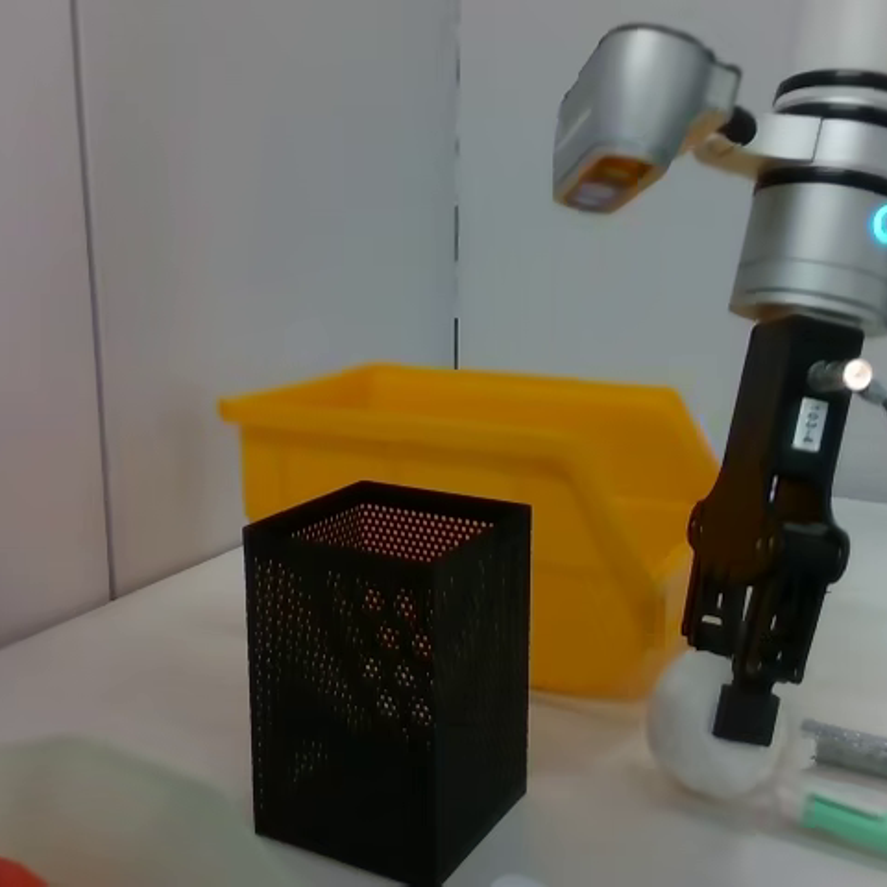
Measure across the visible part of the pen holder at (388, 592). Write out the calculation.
True span ≈ 9.6 cm
Edges: (250, 683), (527, 683)
Apparent span = 527 − 250 = 277 px
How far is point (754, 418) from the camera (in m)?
0.38
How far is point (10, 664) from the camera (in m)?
0.53
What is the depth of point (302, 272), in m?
0.73
